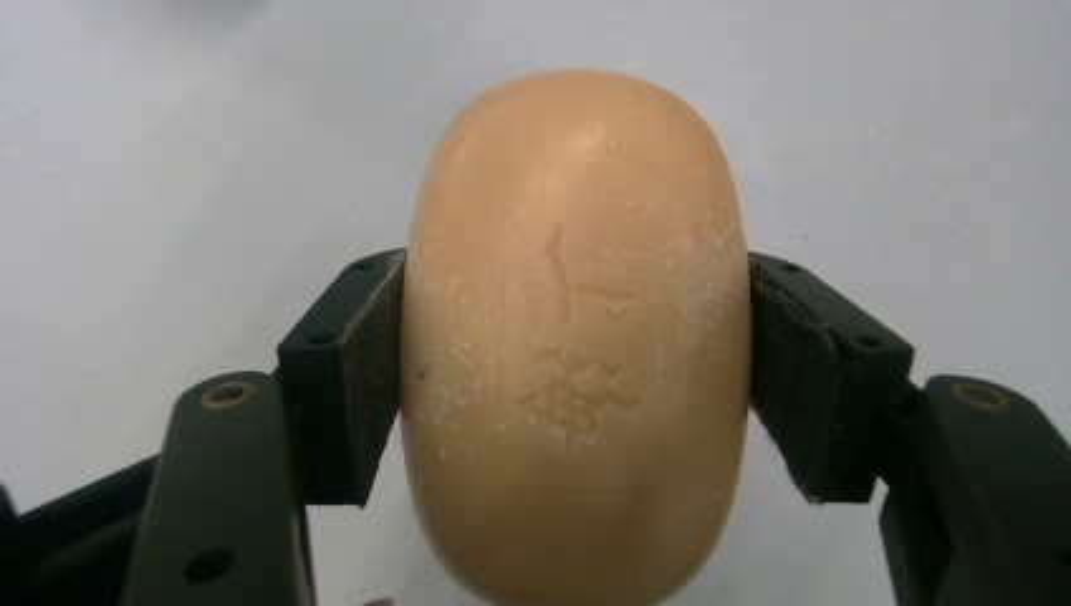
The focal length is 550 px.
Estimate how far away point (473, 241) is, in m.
0.079
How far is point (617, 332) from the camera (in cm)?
7.5
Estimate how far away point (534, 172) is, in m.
0.078
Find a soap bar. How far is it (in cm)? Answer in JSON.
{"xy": [577, 321], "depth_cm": 7.5}
